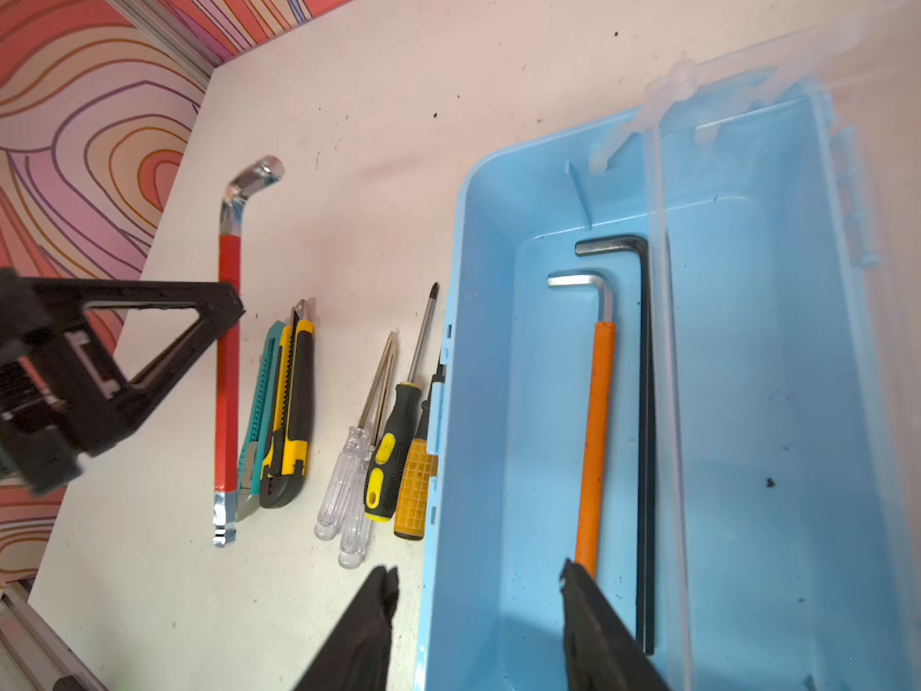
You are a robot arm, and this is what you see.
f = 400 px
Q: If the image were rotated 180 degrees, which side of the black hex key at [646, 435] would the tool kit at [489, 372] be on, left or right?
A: Right
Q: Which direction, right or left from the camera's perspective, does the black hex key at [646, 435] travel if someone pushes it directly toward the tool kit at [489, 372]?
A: Left
